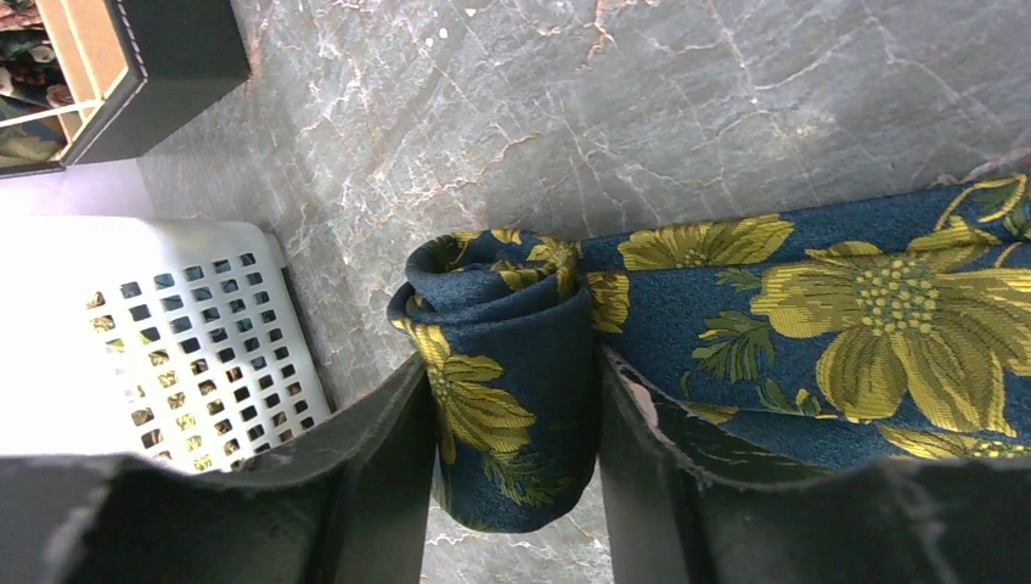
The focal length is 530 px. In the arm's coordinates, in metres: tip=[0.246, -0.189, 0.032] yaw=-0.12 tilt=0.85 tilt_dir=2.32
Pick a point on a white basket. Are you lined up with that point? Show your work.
White basket: pixel (159, 292)
Going straight down, the gripper lands at: (567, 330)
Gap right in the image ≈ -0.176 m
Gap up in the image ≈ -0.012 m (as if seen from straight overhead; perspective puts the point's pixel above the landing spot)
Image right, in the arm's axes = (cos(yaw), sin(yaw)) = (cos(-0.12), sin(-0.12)) = (0.993, -0.120)
Image up, in the arm's axes = (-sin(yaw), cos(yaw)) = (0.120, 0.993)
Move = gap right × image right + gap up × image up = -0.176 × (0.993, -0.120) + (-0.012) × (0.120, 0.993) = (-0.176, 0.009) m
Target = tip + move = (0.246, -0.189) + (-0.176, 0.009) = (0.070, -0.180) m
Distance to move = √((-0.176)² + 0.009²) = 0.176 m
Lined up (within 0.02 m)? 0.176 ≥ 0.02, so no
